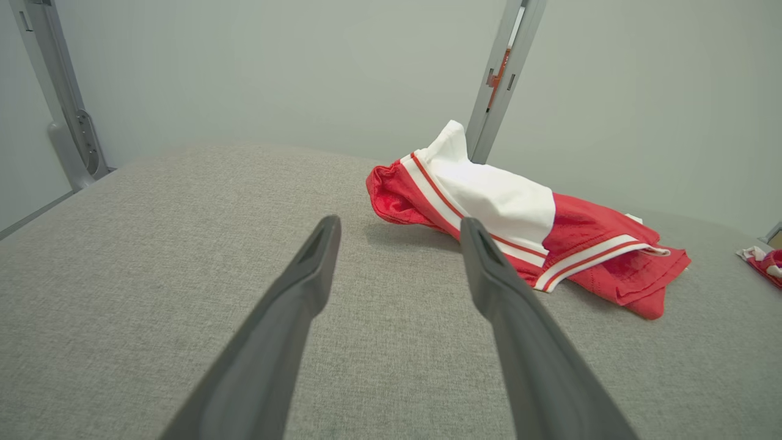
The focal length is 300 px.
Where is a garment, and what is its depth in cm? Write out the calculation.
Position in the image: (563, 237)
Endpoints: (399, 159), (664, 299)
Size in the image = √((664 - 399)² + (299 - 159)²) = 300 px
Actual size ≈ 27.6 cm
Distance = focal length · actual size / size in the image = 300 · 27.6 / 300 = 27.6 cm
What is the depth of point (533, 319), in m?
0.067
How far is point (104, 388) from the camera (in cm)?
15.5
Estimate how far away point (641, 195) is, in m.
0.795
